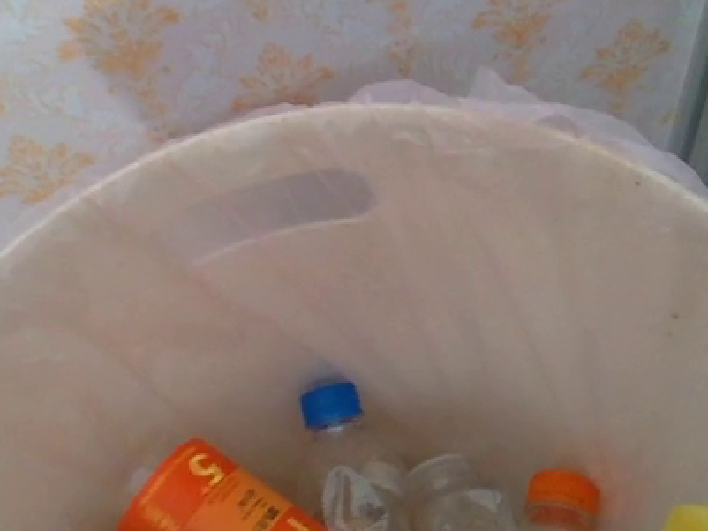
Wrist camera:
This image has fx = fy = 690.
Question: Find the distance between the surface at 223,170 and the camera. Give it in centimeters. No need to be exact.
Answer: The camera is 25cm from the surface at 223,170.

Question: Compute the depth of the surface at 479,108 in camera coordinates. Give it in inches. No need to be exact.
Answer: That's 9in.

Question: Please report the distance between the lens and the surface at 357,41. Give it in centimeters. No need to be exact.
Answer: 38cm from the camera.

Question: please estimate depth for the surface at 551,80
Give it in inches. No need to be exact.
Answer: Approximately 17in.

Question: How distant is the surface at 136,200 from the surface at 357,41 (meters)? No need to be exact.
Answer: Straight line: 0.18m.

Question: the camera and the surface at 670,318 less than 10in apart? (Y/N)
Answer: Y

